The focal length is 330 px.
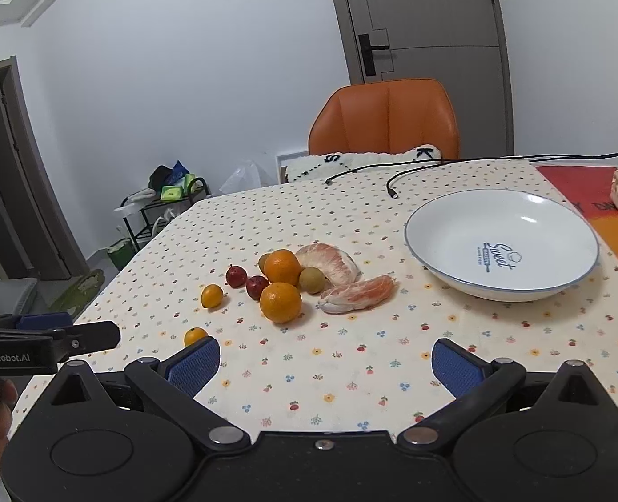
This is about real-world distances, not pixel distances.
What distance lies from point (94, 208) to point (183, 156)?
1.062 metres

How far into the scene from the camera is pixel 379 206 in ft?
1.608

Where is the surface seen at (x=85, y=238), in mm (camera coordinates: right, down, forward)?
(-1984, -123, 2464)

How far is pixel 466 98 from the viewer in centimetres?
151.6

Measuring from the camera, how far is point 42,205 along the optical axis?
2110 mm

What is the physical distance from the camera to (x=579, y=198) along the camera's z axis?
38.2 cm

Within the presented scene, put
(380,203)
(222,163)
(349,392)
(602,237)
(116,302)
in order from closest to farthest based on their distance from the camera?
(349,392) → (602,237) → (116,302) → (380,203) → (222,163)

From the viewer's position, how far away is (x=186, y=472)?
44 mm

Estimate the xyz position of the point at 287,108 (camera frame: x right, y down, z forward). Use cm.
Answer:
(-12.7, -80.3, 174.7)

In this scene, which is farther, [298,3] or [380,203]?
[298,3]

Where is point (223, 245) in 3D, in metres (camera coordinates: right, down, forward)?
(-0.127, -0.008, 0.486)

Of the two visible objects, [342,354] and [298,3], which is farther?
[298,3]

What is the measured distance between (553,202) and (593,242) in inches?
3.52

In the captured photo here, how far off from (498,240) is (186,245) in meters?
0.456

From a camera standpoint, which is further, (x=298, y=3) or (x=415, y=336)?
(x=298, y=3)

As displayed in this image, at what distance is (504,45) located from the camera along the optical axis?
4.231 feet

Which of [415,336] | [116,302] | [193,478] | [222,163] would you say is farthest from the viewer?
[222,163]

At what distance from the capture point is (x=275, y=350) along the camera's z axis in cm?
28.0

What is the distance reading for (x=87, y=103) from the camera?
73.79 inches

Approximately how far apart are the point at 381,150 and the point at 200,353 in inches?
38.52

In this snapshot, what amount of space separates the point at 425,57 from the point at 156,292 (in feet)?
5.566

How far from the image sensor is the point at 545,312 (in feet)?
0.764

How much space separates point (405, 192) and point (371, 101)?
0.576 meters
